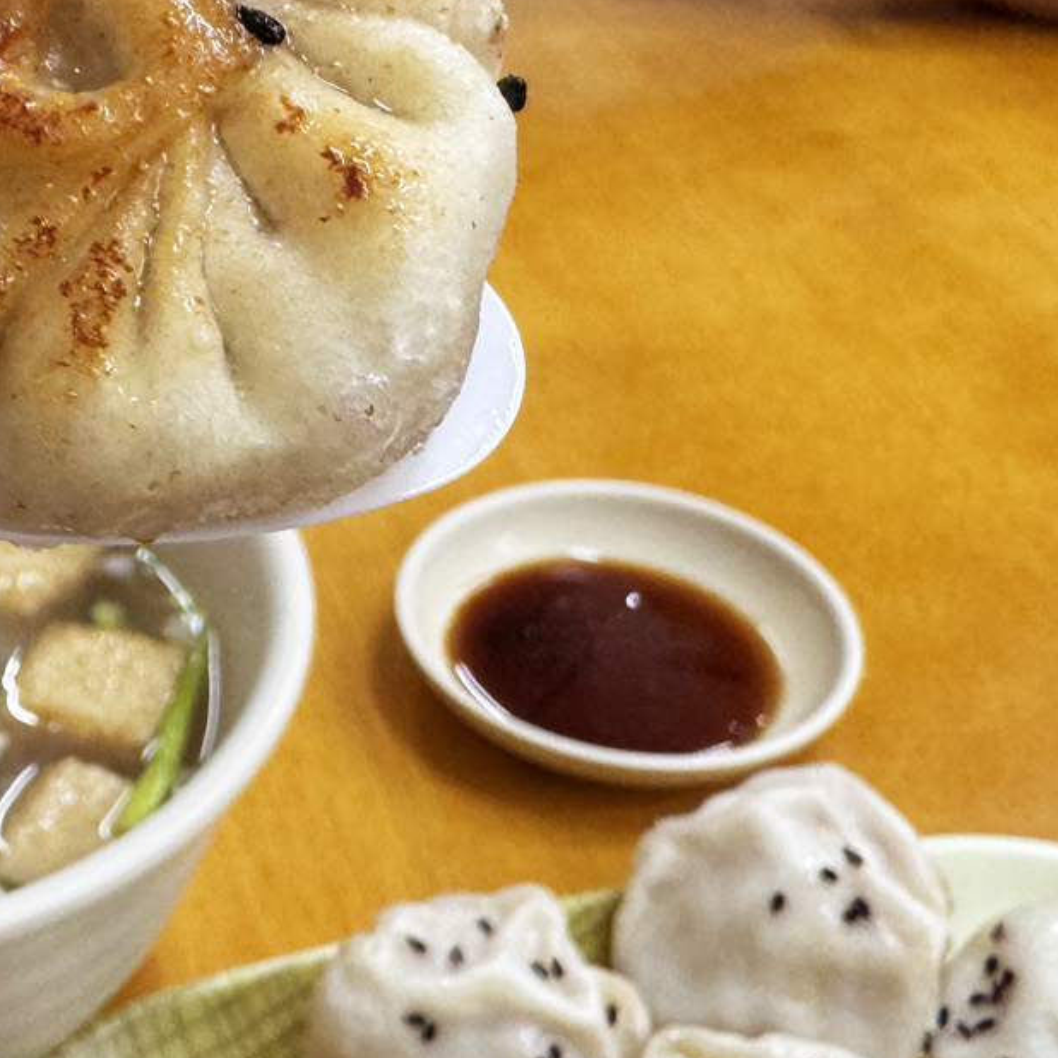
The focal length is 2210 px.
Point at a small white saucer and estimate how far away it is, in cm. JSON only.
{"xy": [658, 546], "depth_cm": 37.2}
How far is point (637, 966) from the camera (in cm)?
30.0
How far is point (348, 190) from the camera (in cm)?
24.4
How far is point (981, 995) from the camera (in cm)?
29.2
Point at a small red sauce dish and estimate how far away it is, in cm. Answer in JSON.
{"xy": [630, 629], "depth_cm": 36.1}
